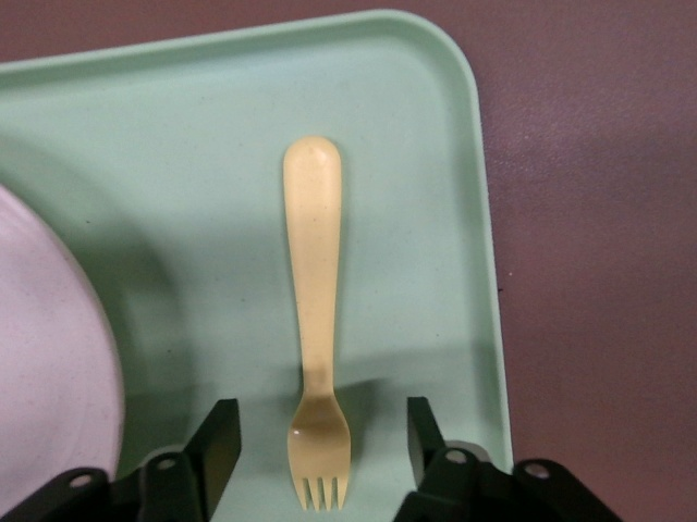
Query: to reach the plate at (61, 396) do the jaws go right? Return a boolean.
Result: False
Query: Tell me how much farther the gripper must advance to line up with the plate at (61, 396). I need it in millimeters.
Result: It's 7 mm.
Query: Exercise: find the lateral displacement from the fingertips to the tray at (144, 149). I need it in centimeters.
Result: My estimate is 6.8 cm to the left.
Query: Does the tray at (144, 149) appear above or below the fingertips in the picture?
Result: The tray at (144, 149) appears above the fingertips in the picture.
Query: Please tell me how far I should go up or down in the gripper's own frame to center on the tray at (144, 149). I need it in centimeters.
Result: You'd move 10.3 cm up.
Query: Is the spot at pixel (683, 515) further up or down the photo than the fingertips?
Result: The spot at pixel (683, 515) is further down in the photo.
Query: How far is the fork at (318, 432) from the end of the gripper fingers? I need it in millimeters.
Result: I'd put it at 11 mm.
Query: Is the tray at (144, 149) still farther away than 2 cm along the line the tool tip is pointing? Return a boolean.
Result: False
